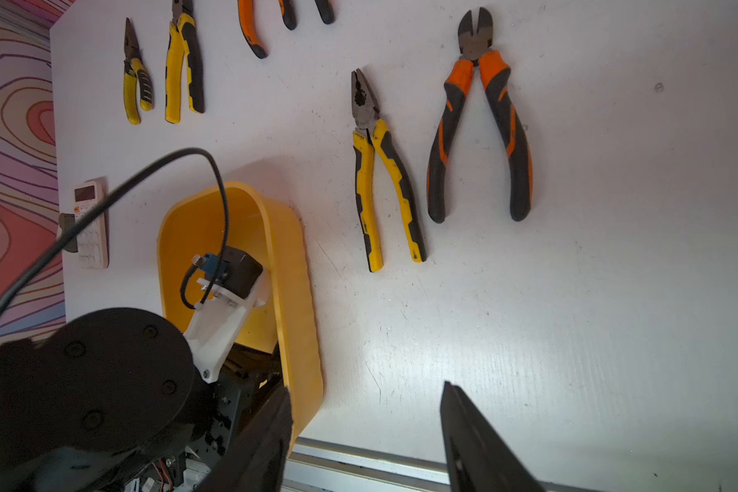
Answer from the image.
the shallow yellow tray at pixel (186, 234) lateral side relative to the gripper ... left
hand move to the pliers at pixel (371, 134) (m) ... left: 0.004 / up: 0.058 / forward: 0.204
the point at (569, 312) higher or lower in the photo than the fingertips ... higher
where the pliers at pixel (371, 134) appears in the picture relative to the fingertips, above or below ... above
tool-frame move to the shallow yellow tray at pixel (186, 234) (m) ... left: 0.225 / down: 0.051 / forward: 0.237
